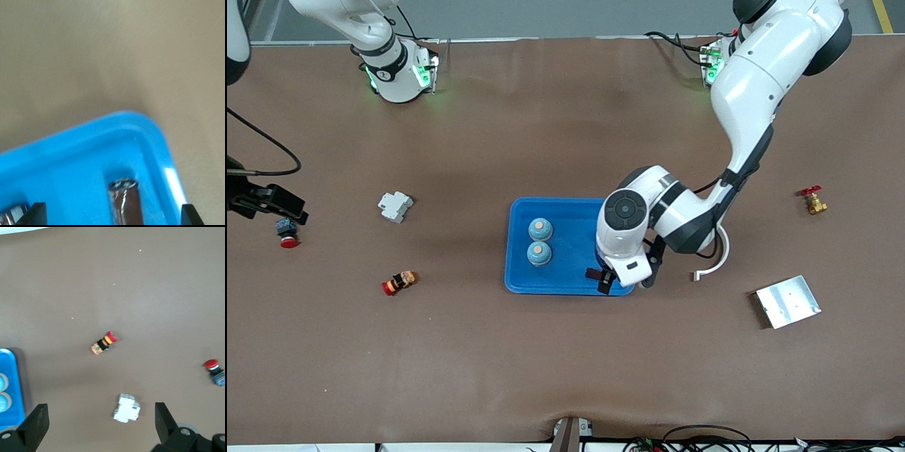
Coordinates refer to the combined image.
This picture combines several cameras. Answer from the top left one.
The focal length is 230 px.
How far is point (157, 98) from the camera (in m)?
0.223
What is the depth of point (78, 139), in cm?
19.1
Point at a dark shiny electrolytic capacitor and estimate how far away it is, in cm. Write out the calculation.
Pixel: (127, 216)
Edges: (113, 218), (142, 213)
Span in pixels = √((142 − 113)² + (218 − 213)²) = 29 px
Physical span ≈ 2.8 cm
Depth = focal length × physical span ÷ span in pixels = 230 × 2.8 ÷ 29 = 22.2 cm
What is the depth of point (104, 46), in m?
0.216
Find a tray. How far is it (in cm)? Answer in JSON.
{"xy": [74, 163], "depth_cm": 22.7}
